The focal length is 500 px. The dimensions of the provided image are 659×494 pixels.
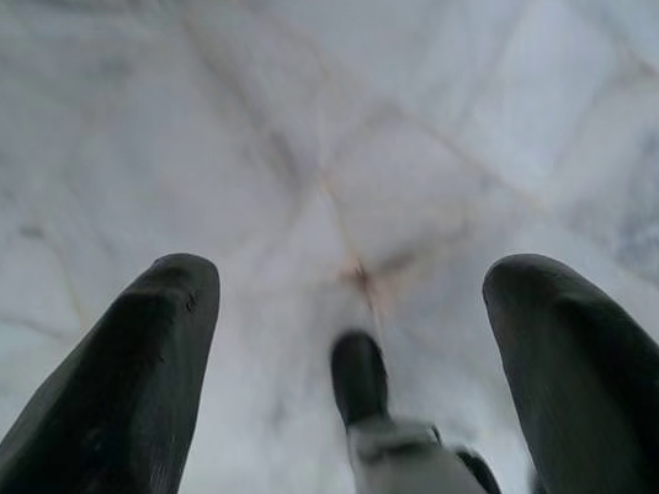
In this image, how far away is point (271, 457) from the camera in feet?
2.183

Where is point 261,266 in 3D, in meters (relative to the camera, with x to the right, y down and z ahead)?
(-0.090, 0.027, 0.675)

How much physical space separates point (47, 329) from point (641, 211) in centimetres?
82.0

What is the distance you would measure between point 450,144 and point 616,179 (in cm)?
23.0

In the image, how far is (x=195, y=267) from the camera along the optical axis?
0.095 meters

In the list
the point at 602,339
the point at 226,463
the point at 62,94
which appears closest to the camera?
the point at 602,339

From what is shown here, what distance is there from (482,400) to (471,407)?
0.017 meters

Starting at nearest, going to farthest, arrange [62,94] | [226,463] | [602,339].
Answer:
[602,339] → [226,463] → [62,94]

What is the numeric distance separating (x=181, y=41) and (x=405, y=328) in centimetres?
50.0

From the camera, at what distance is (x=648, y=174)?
0.688 meters

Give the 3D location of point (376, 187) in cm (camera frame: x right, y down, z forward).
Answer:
(6.3, -7.9, 68.1)

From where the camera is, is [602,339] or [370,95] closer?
[602,339]

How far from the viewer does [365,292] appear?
0.673 m

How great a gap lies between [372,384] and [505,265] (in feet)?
1.863

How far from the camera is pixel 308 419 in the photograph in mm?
666

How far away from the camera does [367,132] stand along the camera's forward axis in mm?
686

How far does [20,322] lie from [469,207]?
24.79 inches

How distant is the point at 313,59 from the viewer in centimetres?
69.0

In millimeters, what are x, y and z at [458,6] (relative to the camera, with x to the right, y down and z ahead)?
(179, -332, 699)

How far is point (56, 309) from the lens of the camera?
0.678 m

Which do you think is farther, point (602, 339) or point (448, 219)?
point (448, 219)

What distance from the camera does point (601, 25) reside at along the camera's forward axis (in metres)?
0.700

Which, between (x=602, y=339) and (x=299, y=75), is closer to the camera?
(x=602, y=339)
